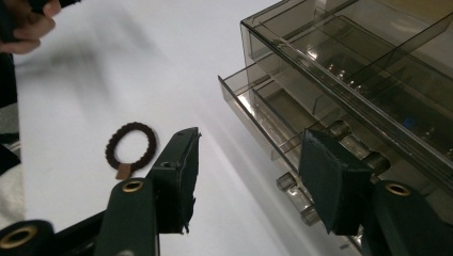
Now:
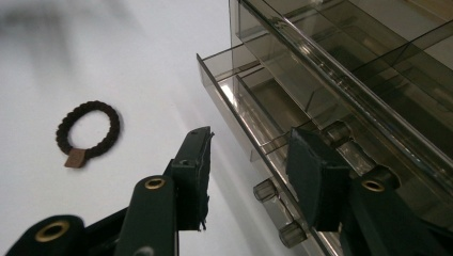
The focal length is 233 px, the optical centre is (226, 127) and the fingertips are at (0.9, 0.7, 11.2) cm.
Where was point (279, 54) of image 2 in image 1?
[285, 68]
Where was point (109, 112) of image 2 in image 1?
[146, 130]
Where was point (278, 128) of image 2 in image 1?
[292, 130]
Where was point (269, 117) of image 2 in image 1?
[284, 121]
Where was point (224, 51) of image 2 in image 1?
[241, 71]
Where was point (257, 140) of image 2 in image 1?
[275, 142]
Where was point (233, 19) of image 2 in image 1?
[245, 44]
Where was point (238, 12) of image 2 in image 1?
[249, 38]
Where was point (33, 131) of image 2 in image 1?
[86, 152]
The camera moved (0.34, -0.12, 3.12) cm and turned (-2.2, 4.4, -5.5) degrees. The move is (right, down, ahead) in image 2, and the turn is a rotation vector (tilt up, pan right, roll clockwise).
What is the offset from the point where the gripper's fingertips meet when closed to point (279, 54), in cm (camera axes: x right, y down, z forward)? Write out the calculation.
Same point in image 1: (285, 68)
Lens distortion: small, but there's too little parallax to triangulate reliably
Estimated depth ≈ 12.2 cm
Right of the camera = (x − centre x) × depth / focal length = (279 − 226) × 12.2 / 233 = 2.8 cm
Down from the camera = (y − centre y) × depth / focal length = (54 − 127) × 12.2 / 233 = -3.8 cm
Offset = (right, down, depth) − fingertips = (2.8, -3.8, 12.2) − (0.9, 0.7, 11.2) = (1.9, -4.5, 1.0) cm
Is that point where the fingertips would close? no
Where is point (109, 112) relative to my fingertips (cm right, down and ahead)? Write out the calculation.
Same point in image 1: (146, 130)
Lens distortion: small
With the camera's turn undone = (146, 130) rotated by (2.2, -4.4, 5.5) degrees = (126, 112)
Disparity in x = 126 − 109 = 17 px
Pixels from centre = 126 − 226 = -100 px
Depth = (focal length × move right − pixels from centre × move ahead) / disparity = (233 × 0.34 − (-100) × 3.12) / 17 = (79.22 − (-312)) / 17 = 391.22 / 17 = 23.0 cm
Right of the camera = (x − centre x) × depth / focal length = (109 − 226) × 23.0 / 233 = -11.5 cm
Down from the camera = (y − centre y) × depth / focal length = (112 − 127) × 23.0 / 233 = -1.5 cm
Offset = (right, down, depth) − fingertips = (-11.5, -1.5, 23.0) − (0.9, 0.7, 11.2) = (-12.4, -2.2, 11.8) cm
Is that point where the fingertips would close? no
